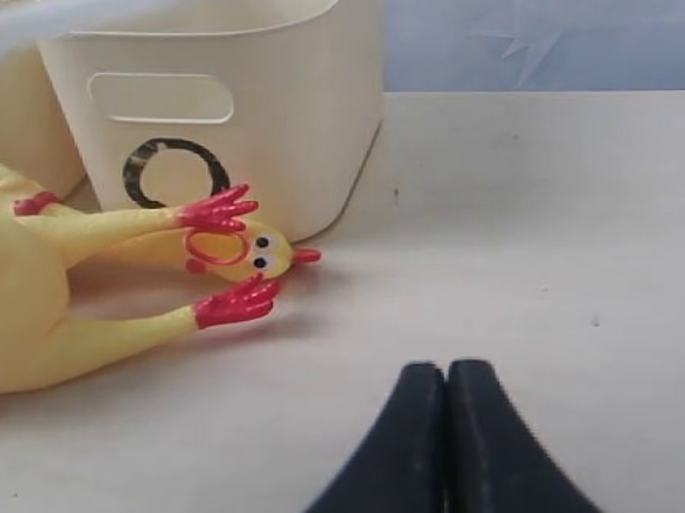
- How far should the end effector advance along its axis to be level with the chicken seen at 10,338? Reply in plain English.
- The remaining forward travel before the fingers are even with the chicken seen at 10,338 is 21.6 centimetres.
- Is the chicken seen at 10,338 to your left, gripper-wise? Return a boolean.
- true
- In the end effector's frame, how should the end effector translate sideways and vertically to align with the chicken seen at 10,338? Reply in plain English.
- The alignment correction needed for the chicken seen at 10,338 in the tool frame is 19.5 centimetres left and 10.8 centimetres down.
